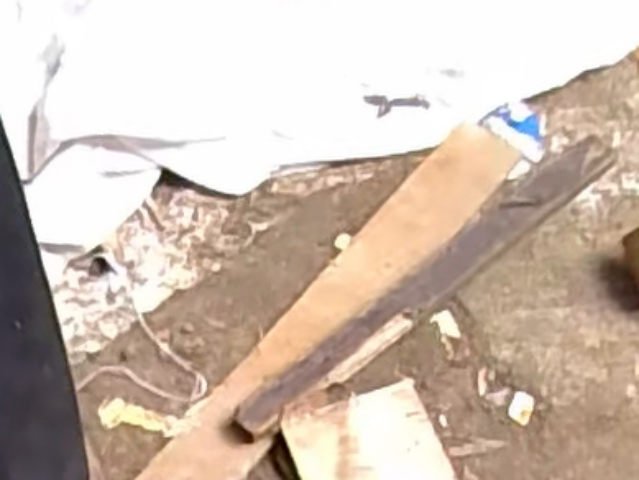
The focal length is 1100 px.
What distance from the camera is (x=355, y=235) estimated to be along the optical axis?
898mm

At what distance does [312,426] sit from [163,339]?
145 millimetres

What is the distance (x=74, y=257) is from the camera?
873 millimetres

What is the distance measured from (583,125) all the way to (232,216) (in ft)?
1.063

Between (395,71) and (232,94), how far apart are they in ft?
0.492

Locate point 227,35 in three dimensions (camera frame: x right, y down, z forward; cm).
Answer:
(-8.0, -17.6, 96.9)

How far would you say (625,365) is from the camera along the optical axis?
0.825 meters

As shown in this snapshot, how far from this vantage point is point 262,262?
0.884 metres

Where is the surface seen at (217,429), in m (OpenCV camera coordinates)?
(-0.073, 0.137, 0.780)

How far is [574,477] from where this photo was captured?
2.511 ft

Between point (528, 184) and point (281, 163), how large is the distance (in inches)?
8.11

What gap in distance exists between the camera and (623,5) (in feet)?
3.458

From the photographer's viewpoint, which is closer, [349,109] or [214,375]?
[214,375]

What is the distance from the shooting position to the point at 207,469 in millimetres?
765

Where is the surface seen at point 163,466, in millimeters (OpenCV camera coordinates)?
(-111, 161, 769)

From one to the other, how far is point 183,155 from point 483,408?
0.321 metres

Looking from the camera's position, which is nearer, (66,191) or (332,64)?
(66,191)

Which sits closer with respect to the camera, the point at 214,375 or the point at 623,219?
the point at 214,375

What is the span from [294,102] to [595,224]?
27.3 centimetres

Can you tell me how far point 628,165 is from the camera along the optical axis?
949 millimetres

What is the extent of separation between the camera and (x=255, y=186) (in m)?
0.925
